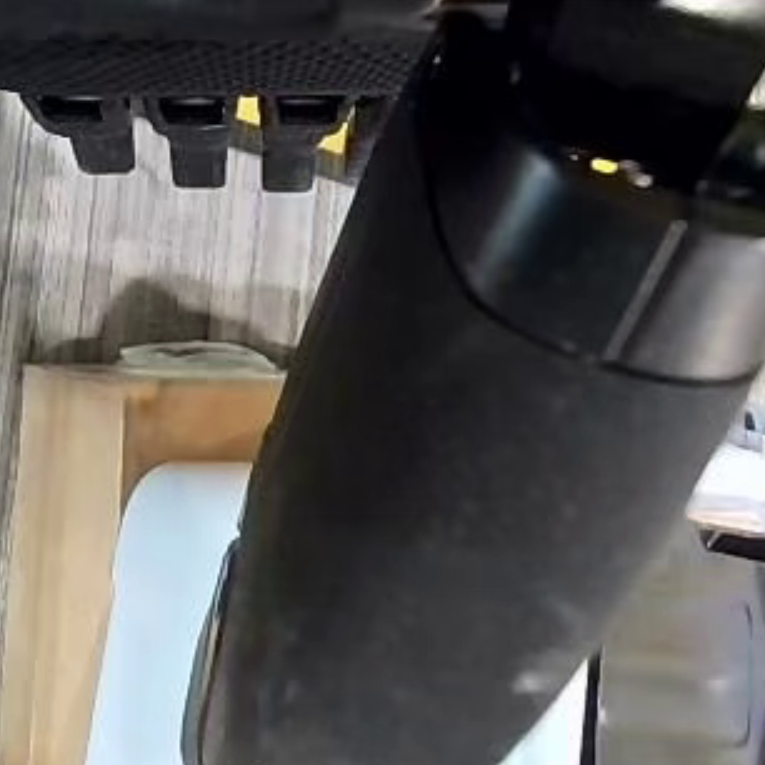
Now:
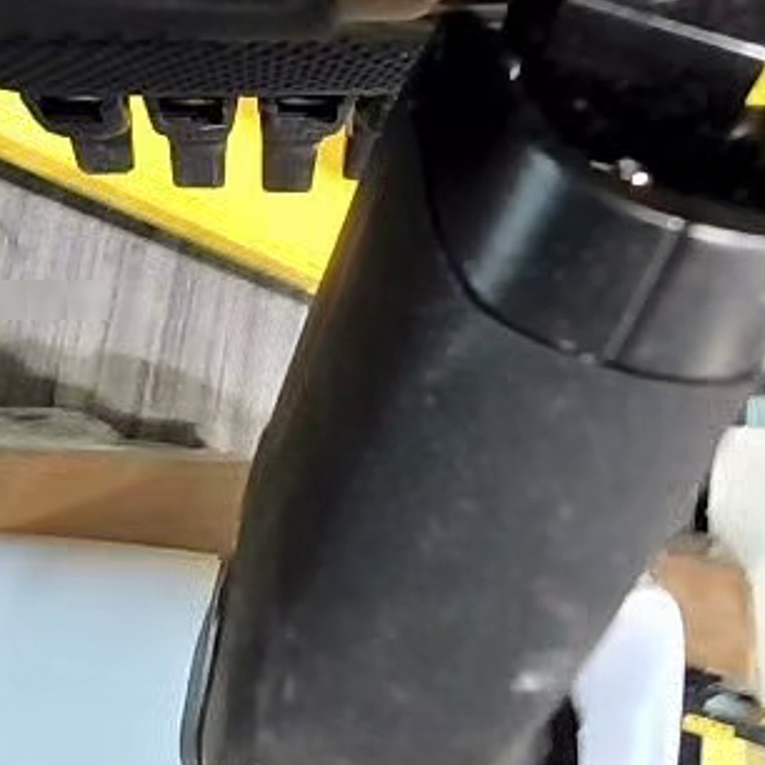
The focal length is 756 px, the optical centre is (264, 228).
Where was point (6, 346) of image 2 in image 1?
[158, 283]
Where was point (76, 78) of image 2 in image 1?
on the gripper
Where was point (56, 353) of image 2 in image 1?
[206, 288]
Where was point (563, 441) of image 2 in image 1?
on the gripper
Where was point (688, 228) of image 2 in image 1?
on the gripper
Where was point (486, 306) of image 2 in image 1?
on the gripper
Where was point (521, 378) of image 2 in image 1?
on the gripper
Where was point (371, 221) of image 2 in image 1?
on the gripper
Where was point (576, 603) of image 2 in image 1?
on the gripper
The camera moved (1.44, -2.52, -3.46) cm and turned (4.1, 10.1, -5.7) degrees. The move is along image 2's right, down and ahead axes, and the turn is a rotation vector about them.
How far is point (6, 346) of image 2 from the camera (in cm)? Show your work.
Match in image 1: (158, 283)
Lens distortion: small
Without the rotation = (158, 283) rotated by (-4.1, -10.1, 5.7) degrees = (8, 323)
Shift in y = 323 - 346 = -23 px
Pixels from centre = 323 - 228 = 95 px
Depth = (focal length × move down - pixels from centre × move ahead) / shift = (756 × (-2.52) - 95 × (-3.46)) / (-23) = (-1905.12 - (-328.7)) / (-23) = -1576.42 / (-23) = 68.5 cm
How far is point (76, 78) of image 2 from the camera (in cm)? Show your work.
Match in image 1: it moves with the camera, so can't triangulate
Depth ≈ 9.8 cm
